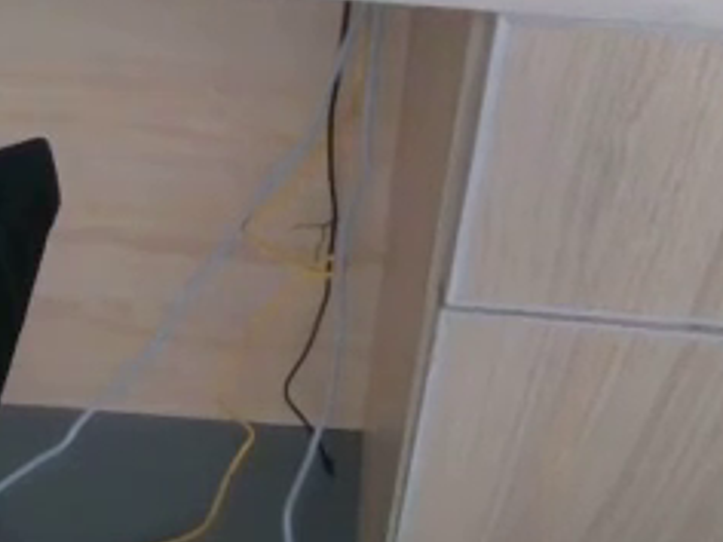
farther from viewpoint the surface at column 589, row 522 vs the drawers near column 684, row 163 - the surface at column 589, row 522
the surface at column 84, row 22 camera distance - 90.1 centimetres
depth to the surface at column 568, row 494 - 48.7 centimetres
